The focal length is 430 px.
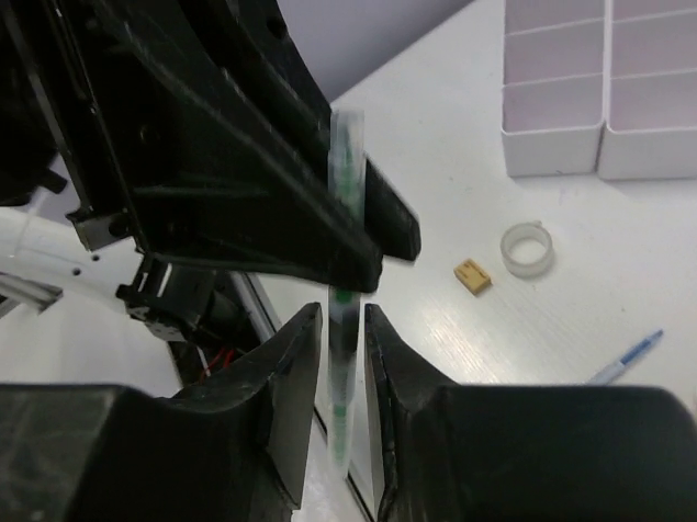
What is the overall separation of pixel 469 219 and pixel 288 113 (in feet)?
1.276

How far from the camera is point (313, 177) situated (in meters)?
0.109

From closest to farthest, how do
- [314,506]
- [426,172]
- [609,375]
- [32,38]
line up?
[32,38] → [609,375] → [314,506] → [426,172]

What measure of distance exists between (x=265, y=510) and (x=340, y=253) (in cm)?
5.8

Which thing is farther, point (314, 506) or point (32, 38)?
point (314, 506)

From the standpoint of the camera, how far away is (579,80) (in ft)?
1.332

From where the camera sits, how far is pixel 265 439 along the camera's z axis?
75 millimetres

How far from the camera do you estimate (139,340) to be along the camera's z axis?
57.5cm

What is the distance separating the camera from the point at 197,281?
42.5cm

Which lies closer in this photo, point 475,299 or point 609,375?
point 609,375

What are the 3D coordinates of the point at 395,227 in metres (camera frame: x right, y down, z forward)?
(0.013, -0.009, 0.117)

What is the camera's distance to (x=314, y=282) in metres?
0.120

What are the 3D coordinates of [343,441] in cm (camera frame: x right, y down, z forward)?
(-0.2, 7.2, 17.2)

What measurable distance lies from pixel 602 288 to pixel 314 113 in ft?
1.214

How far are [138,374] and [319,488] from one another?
291mm

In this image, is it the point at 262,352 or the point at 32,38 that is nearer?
the point at 262,352

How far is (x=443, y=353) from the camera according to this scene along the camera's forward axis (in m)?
0.417

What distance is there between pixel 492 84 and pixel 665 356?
1.281 ft

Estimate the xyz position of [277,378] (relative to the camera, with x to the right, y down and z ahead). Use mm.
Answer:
(-14, 24, 87)

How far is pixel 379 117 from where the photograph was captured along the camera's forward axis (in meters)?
0.617

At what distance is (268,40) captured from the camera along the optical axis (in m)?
0.127

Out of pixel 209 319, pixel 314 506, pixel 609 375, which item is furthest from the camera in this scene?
pixel 209 319

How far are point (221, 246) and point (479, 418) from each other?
0.117 meters
